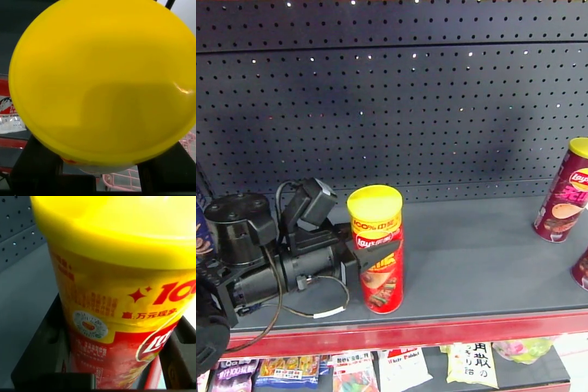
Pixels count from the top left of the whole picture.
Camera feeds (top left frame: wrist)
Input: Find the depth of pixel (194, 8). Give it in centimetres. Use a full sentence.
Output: The camera sees pixel (194, 8) at a depth of 233.7 cm.
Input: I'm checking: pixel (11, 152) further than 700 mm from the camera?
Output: yes
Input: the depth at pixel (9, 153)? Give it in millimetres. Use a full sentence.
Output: The distance between the lens and pixel (9, 153) is 1028 mm.
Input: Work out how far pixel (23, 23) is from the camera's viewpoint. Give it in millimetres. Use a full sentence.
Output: Looking through the camera, pixel (23, 23) is about 450 mm away.
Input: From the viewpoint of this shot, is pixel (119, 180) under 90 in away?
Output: yes
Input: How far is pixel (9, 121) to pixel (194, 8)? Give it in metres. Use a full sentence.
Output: Measured in 3D, the distance from pixel (9, 121) to pixel (194, 8) is 2.570 m.
